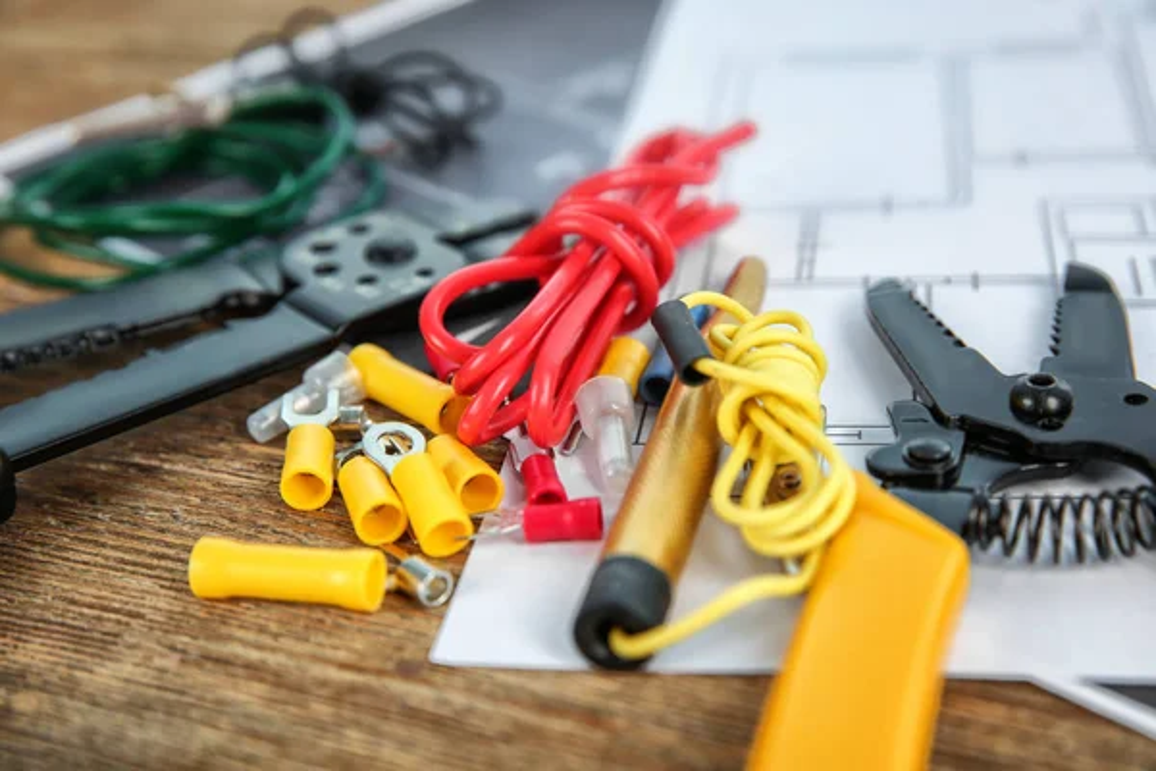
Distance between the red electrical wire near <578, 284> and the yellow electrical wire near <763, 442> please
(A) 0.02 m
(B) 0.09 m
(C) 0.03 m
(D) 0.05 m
D
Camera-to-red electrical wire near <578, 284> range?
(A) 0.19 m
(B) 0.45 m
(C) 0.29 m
C
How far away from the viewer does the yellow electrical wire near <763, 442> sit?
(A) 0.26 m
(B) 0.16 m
A
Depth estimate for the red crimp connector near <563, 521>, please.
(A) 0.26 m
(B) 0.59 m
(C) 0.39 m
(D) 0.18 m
A
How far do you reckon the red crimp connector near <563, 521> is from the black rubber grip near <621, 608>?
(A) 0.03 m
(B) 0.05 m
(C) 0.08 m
A
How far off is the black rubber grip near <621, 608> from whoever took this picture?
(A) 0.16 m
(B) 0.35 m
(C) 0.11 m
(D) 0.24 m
D
